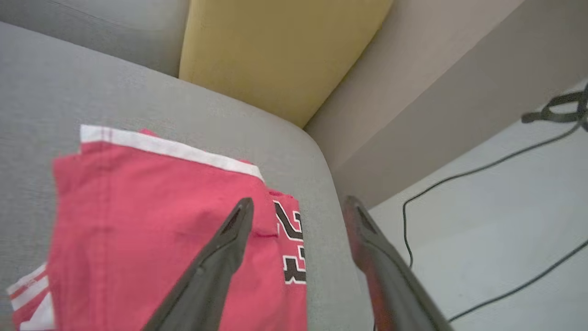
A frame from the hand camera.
<question>what is distance of the point at (x=353, y=69) to the camera
Answer in a sentence.</question>
<answer>By my estimate, the point at (x=353, y=69) is 489 mm from the camera.</answer>
<question>Work out how far the point at (x=296, y=175) is from the camera's viewpoint. Answer in a sentence.</question>
<answer>The point at (x=296, y=175) is at a depth of 412 mm.</answer>
<question>Estimate the extra distance from the camera to the point at (x=396, y=31) compared with the point at (x=506, y=42). Answer in a sentence.</question>
<answer>The difference in camera distance, the point at (x=396, y=31) minus the point at (x=506, y=42), is 115 mm.</answer>
<question>From where this photo was taken, how far away is the point at (x=88, y=34)? Answer in a sentence.</question>
<answer>The point at (x=88, y=34) is at a depth of 396 mm.</answer>
<question>Estimate the camera's range to the point at (x=282, y=214). Answer in a sentence.</question>
<answer>In camera coordinates, the point at (x=282, y=214) has a depth of 311 mm.</answer>
